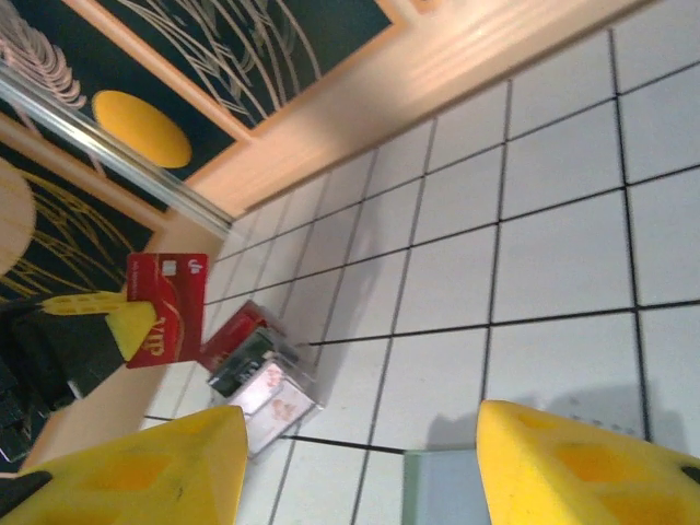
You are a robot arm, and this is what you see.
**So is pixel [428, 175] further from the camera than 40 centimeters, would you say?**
Yes

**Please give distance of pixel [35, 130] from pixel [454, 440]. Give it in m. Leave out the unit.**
0.852

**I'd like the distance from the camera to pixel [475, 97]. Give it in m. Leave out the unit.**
0.518

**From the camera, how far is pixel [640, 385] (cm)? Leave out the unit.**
24.4

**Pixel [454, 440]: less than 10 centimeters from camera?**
No

